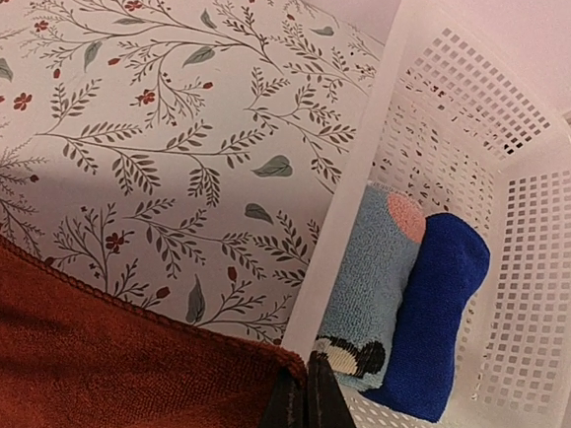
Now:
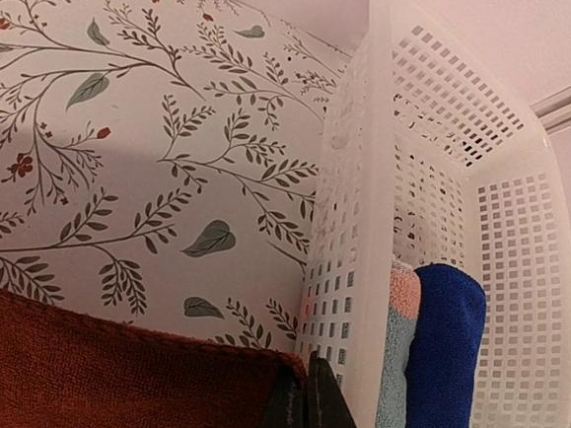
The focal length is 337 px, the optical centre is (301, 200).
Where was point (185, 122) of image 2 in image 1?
[267, 87]
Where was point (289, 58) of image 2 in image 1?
[351, 53]
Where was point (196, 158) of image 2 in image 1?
[272, 111]
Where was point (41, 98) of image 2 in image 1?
[165, 57]
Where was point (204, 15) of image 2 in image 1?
[288, 15]
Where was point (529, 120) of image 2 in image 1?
[554, 120]
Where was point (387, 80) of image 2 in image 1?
[399, 56]
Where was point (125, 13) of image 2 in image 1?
[229, 8]
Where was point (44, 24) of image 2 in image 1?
[168, 8]
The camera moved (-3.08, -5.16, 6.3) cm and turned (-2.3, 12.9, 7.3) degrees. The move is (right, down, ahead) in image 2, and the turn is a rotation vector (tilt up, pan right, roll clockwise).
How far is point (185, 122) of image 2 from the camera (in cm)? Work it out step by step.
Match in image 1: (267, 87)
Lens distortion: too large to triangulate
Depth ≈ 19.4 cm
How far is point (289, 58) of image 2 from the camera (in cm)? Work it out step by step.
Match in image 1: (351, 53)
Lens distortion: too large to triangulate
Depth ≈ 25.6 cm
